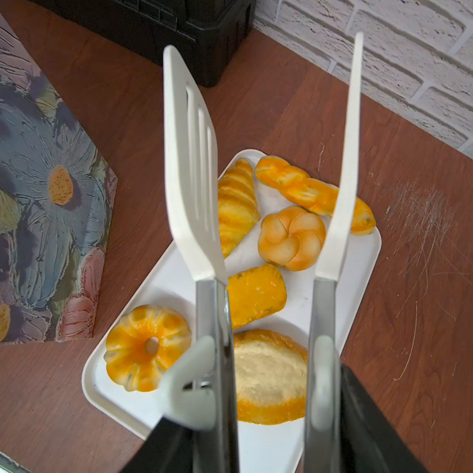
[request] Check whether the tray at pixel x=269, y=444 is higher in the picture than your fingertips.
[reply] no
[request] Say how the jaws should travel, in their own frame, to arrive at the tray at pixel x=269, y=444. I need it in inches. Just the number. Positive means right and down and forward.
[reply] -0.2, 10.5, 4.6
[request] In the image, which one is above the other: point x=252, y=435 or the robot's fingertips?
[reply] the robot's fingertips
